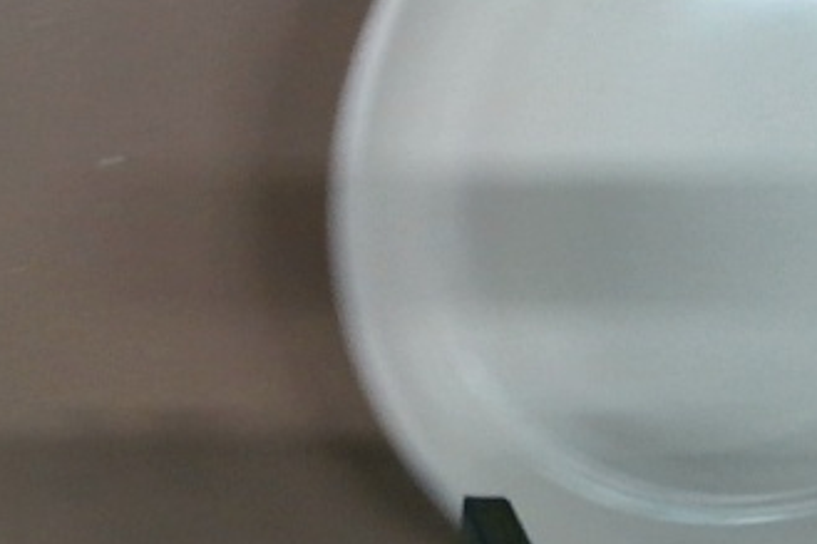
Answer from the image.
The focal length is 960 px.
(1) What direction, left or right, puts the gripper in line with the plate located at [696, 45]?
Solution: Aligning the TCP with the plate located at [696, 45] requires a shift to the right.
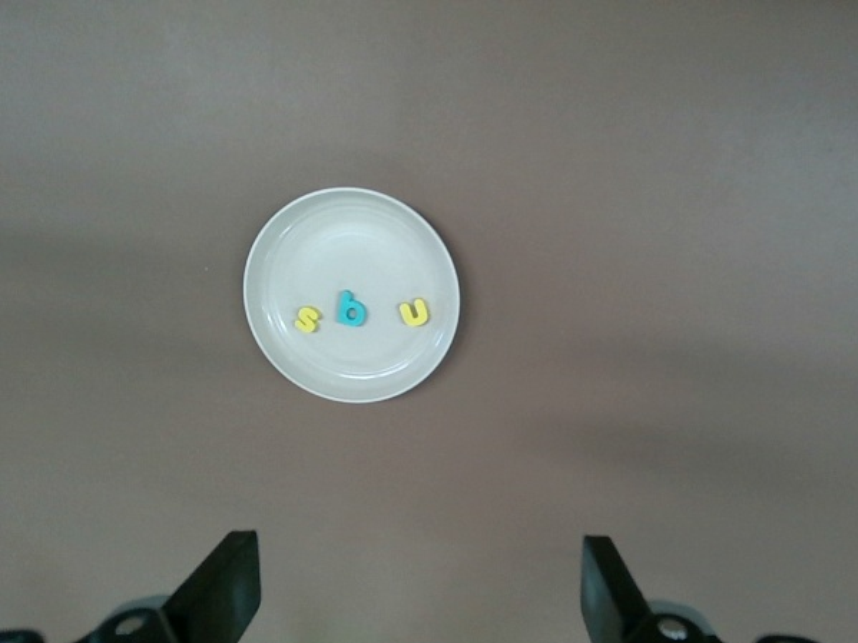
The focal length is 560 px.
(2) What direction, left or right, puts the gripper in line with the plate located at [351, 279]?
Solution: Aligning the TCP with the plate located at [351, 279] requires a shift to the left.
